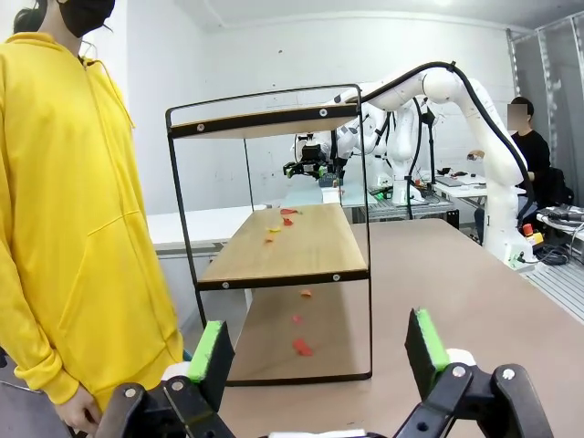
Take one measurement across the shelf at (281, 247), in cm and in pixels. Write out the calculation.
Real size: about 19.6 cm
Endpoints: (220, 252), (355, 241)
Size in pixels = sqrt((355 - 220)^2 + (252 - 241)^2) = 135 px
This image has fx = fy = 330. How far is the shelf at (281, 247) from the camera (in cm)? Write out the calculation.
Distance = focal length * real size / size in pixels = 330 * 19.6 / 135 = 47.9 cm
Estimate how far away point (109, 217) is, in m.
0.514
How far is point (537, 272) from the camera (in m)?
0.864
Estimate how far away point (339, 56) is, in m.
3.392
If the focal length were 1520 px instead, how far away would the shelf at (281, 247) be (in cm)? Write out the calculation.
Distance = focal length * real size / size in pixels = 1520 * 19.6 / 135 = 220.7 cm
